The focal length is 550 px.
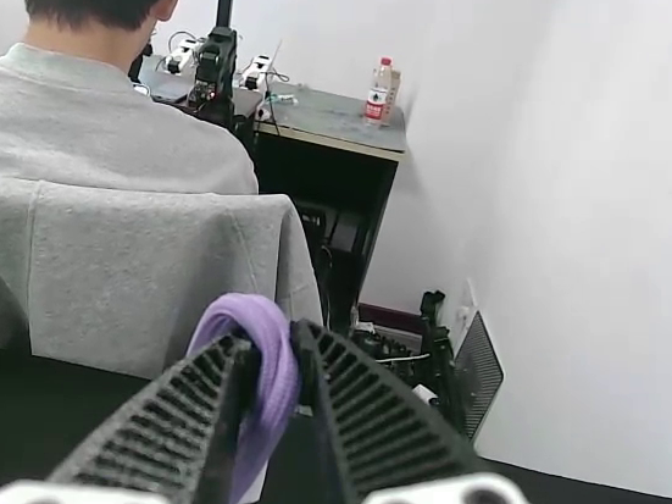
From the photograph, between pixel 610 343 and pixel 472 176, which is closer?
pixel 610 343

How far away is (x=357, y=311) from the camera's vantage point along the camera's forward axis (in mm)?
2337

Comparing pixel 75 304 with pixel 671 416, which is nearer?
pixel 75 304

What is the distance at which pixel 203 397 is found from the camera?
106 mm

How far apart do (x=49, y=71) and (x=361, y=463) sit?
2.042 ft

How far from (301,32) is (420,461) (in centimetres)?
220.6

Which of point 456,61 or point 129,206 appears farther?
point 456,61

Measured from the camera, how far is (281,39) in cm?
211.6

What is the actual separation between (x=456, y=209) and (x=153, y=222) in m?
1.825

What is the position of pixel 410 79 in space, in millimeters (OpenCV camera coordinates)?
(297, -688, 2197)

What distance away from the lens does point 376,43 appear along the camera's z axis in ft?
7.003

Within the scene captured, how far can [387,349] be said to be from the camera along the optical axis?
2149 millimetres

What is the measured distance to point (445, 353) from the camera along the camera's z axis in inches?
82.26

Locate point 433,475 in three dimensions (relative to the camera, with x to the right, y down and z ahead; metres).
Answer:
(0.015, 0.035, 0.088)

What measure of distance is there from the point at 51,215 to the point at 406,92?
188.9cm

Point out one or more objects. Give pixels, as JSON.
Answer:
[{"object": "wall", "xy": [586, 190]}]

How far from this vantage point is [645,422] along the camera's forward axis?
35.16 inches

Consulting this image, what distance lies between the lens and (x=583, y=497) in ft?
1.812
